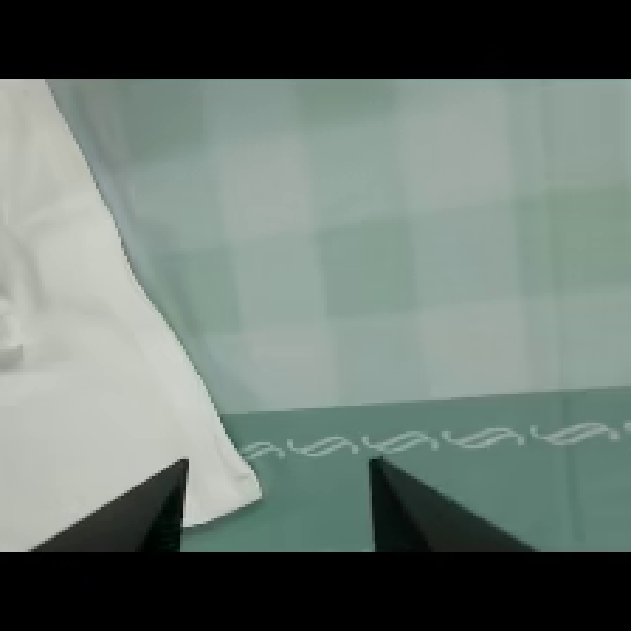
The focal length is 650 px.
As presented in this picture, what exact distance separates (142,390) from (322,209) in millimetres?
126

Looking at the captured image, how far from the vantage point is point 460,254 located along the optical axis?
262 mm

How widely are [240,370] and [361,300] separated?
6.7 cm

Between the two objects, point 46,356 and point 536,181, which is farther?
point 46,356

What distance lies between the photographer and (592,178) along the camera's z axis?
0.793 ft

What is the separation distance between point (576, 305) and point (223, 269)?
0.147 meters

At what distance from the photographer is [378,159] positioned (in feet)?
0.860

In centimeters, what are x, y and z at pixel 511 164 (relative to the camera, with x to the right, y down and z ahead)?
(9.1, -7.2, 24.9)

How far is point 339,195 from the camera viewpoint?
0.270 meters

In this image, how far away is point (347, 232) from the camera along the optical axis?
10.73 inches

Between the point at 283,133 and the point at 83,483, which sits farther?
the point at 83,483

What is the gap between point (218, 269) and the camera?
0.293 m

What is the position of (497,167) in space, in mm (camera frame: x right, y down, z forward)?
(86, -71, 250)

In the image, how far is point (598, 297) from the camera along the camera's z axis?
250 mm

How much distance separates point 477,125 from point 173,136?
12.8cm

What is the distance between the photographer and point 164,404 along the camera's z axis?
31.9 cm

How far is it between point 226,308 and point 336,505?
0.106 m

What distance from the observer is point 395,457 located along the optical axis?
29.0 centimetres

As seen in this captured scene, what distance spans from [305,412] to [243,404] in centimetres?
3.0

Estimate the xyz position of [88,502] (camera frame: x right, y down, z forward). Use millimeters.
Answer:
(-99, 81, 346)

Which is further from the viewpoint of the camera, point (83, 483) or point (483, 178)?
point (83, 483)
